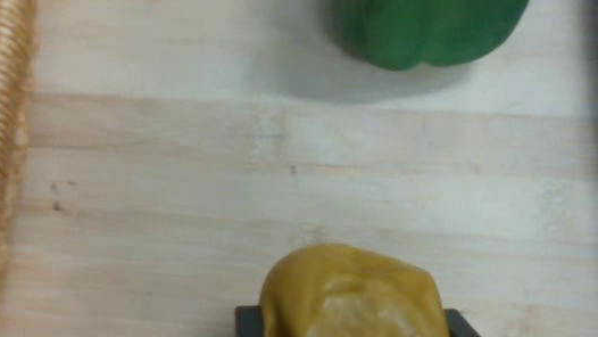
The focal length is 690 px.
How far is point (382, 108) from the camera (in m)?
0.267
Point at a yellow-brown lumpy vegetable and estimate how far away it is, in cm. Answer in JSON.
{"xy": [356, 331], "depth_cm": 15.6}
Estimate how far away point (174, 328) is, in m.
0.257
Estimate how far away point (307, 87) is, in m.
0.272
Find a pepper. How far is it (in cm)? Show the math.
Position in the image: (412, 5)
Opposite edges: (332, 7), (525, 7)
Span in the image = 525 - 332 = 193 px
Physical span ≈ 6.6 cm
Distance from the camera = focal length · physical span / span in the image = 690 · 6.6 / 193 = 23.6 cm
